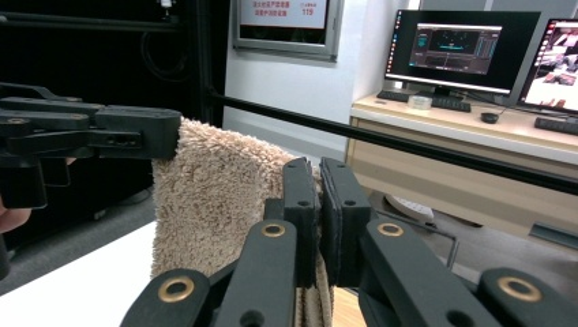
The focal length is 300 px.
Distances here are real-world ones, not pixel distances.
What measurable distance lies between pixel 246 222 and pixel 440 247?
1695mm

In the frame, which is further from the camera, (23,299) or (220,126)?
(220,126)

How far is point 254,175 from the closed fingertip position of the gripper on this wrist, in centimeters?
5.4

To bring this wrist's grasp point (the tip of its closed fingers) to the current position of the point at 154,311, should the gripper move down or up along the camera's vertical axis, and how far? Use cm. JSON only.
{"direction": "down", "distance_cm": 1.7}

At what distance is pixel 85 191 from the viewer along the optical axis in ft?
4.892

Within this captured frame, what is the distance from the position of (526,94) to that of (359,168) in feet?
2.611

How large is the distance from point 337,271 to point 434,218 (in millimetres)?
1982

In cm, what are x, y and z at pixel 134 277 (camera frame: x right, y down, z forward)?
(-27.2, 20.1, 52.1)

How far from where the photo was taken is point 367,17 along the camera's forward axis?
124.4cm

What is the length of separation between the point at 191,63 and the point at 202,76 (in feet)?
0.263

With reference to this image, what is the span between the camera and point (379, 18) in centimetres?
136.2

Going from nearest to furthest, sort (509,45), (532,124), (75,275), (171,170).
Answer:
(171,170)
(75,275)
(532,124)
(509,45)

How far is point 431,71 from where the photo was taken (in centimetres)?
152.4

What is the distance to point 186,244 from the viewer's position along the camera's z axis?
0.181 metres

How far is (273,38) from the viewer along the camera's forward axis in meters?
1.494

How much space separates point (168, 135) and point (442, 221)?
6.459 ft

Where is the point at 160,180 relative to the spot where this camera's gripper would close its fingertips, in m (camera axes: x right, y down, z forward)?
(-0.083, 0.001, 0.059)

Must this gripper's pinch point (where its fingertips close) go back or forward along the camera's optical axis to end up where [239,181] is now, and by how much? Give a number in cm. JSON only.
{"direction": "forward", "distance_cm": 5.2}

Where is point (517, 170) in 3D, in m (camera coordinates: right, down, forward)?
(0.655, 0.019, 0.837)

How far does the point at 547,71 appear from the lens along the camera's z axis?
4.032ft

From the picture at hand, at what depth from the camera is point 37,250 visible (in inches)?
55.29

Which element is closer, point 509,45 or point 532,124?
point 532,124

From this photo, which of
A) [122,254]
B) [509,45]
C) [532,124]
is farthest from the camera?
[509,45]

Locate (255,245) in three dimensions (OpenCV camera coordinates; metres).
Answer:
(-0.007, 0.018, 0.066)

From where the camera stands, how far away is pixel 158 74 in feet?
4.633

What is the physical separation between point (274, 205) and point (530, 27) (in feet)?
5.455

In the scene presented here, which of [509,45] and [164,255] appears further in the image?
[509,45]
